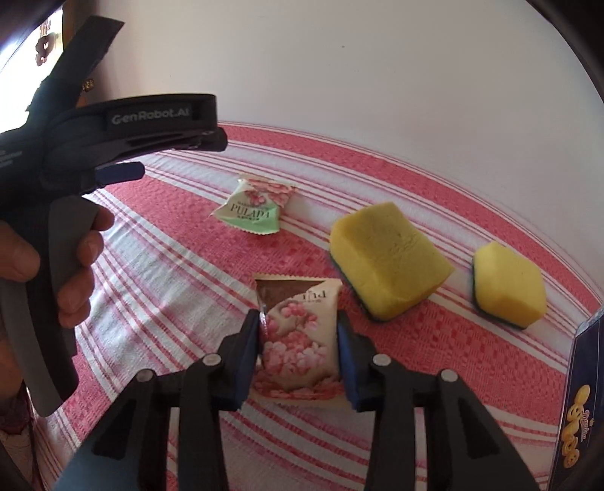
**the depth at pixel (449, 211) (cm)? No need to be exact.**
25

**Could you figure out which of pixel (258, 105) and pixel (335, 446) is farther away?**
pixel (258, 105)

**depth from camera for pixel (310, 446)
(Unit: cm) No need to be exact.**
11

